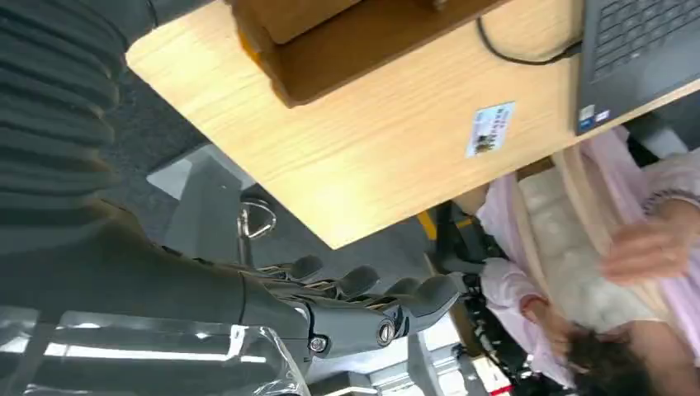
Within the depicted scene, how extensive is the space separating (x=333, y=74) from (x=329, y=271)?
7.440 ft

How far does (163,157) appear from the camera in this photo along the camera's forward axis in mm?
1303

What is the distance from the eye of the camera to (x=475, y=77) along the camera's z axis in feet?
1.315

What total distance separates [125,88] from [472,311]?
172.5cm

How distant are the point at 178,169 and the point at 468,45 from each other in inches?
48.38

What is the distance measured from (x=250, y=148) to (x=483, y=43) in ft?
0.893

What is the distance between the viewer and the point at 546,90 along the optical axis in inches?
17.44

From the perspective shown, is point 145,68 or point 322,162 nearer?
point 145,68

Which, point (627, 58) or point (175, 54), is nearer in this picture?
point (175, 54)

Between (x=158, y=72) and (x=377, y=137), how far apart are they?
0.239 m

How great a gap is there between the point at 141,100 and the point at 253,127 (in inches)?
37.23

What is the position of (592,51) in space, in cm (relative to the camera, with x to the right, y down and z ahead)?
(26.6, -16.5, 39.0)

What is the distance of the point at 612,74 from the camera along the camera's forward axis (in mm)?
428

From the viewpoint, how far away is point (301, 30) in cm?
23.1

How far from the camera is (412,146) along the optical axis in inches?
18.28

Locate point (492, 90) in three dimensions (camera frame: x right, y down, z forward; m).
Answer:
(0.168, -0.131, 0.422)

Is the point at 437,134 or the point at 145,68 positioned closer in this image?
the point at 145,68

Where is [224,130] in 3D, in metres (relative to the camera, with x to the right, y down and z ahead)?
(-0.132, -0.073, 0.373)

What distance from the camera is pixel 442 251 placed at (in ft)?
3.324

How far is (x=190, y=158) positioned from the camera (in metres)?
1.297

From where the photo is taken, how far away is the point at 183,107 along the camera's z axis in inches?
13.38
